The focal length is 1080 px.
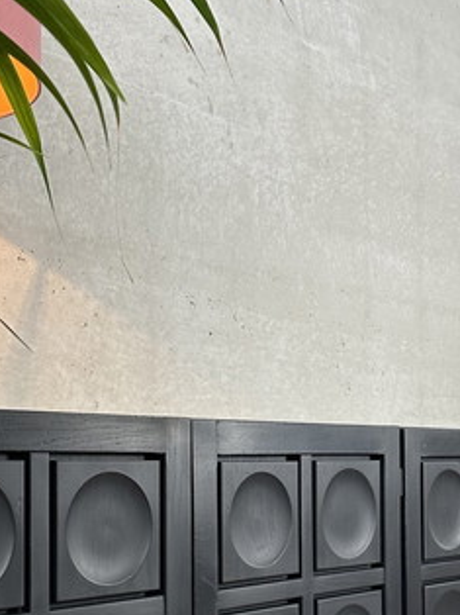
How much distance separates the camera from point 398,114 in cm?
326

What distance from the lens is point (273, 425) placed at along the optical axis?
1.92 meters

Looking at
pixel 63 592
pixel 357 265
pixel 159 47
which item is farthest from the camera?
pixel 357 265

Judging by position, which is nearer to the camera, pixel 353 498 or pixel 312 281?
pixel 353 498

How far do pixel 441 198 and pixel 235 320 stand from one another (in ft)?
3.42

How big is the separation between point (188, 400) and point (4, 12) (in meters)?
1.14

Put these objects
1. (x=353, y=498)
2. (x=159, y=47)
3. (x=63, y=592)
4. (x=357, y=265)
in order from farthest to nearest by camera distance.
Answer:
(x=357, y=265) > (x=159, y=47) > (x=353, y=498) > (x=63, y=592)

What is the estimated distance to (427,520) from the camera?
227 cm

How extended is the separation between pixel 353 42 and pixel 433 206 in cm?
55

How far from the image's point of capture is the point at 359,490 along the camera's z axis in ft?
6.92

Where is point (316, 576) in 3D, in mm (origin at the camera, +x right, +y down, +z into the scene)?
(161, 498, 1972)

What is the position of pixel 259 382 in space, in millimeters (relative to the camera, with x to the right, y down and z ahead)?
(72, 187, 2677)

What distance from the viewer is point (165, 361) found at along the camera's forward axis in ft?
8.03

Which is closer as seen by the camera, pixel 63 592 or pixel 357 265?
pixel 63 592

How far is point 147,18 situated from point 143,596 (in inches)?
55.3

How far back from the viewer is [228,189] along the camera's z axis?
2676 millimetres

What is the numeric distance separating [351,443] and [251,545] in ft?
1.12

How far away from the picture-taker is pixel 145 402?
239 centimetres

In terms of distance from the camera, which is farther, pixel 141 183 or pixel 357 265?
pixel 357 265

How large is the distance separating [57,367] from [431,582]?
0.91m

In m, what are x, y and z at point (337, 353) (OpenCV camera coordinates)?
(0.29, 0.13, 2.92)

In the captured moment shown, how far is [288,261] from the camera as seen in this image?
282 centimetres

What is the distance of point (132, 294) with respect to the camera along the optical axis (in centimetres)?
240
